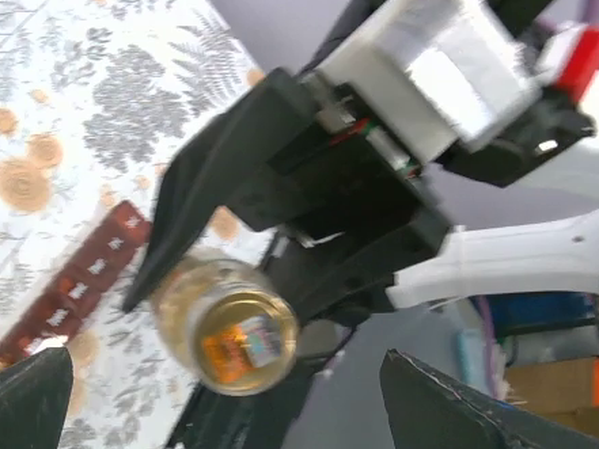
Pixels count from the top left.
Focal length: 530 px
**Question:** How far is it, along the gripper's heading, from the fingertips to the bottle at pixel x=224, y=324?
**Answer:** Looks like 29 mm.

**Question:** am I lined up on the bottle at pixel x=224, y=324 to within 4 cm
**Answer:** yep

